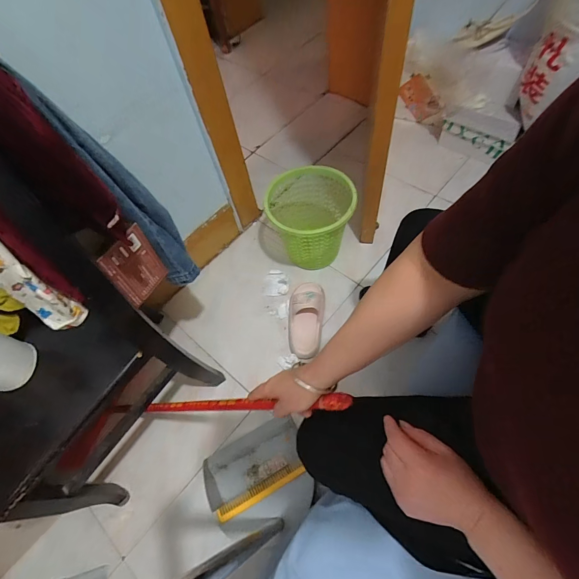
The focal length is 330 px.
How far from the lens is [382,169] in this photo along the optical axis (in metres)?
1.071

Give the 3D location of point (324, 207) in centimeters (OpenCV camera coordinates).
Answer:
(13.6, -31.7, 128.8)

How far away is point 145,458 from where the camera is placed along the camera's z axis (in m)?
0.950

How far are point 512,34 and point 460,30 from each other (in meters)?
0.210

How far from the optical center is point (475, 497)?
34.4 centimetres

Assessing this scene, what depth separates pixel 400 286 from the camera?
384mm

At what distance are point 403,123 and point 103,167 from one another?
1.683m

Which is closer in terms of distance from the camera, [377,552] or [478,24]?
[377,552]

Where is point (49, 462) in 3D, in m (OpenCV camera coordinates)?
(-0.420, 0.303, 0.583)

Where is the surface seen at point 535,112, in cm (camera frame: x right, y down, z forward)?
(85.3, -61.4, 115.4)

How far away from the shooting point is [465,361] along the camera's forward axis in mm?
556

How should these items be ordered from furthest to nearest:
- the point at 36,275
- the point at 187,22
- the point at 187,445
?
1. the point at 187,445
2. the point at 187,22
3. the point at 36,275

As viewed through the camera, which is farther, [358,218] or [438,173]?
[438,173]

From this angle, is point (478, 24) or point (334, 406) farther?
point (478, 24)

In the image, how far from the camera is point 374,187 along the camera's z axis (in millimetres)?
1145

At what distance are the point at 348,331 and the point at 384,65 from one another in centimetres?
63.7

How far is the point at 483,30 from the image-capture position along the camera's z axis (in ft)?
4.525

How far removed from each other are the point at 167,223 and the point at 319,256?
683 millimetres

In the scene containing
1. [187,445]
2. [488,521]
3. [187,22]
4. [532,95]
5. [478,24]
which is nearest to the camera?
[488,521]

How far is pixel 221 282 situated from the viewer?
1250 millimetres

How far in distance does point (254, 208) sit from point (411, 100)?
3.540 ft

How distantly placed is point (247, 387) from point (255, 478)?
0.253m

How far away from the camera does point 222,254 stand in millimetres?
1304
